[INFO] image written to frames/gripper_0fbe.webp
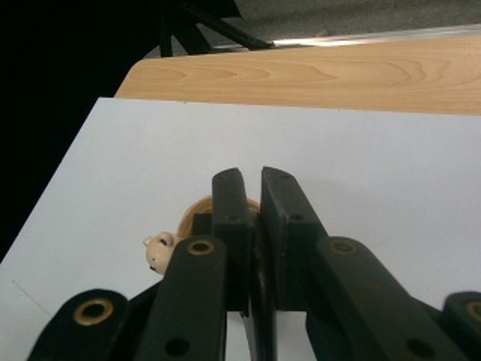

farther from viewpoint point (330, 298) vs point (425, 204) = Point (425, 204)
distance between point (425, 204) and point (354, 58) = 0.188 metres
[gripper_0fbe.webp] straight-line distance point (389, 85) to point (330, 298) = 0.310 metres
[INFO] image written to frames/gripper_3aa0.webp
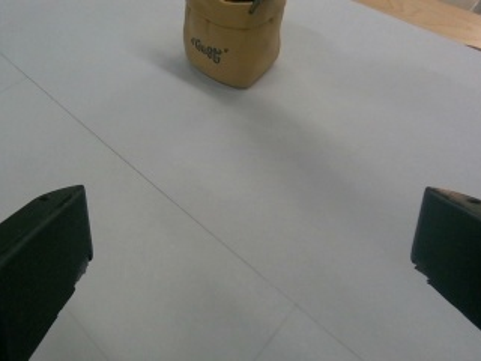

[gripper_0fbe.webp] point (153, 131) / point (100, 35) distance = 0.949 metres
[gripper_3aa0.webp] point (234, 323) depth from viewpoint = 0.187 metres
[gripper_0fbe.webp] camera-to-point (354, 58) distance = 0.358 metres
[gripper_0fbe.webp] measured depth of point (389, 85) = 0.324 metres
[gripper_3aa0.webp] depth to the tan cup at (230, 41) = 0.247 metres
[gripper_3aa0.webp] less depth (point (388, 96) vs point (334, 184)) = Point (334, 184)
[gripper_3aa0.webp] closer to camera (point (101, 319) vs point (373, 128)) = Point (101, 319)
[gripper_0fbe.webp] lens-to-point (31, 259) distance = 0.421 metres
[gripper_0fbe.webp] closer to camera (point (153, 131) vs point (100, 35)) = Point (153, 131)
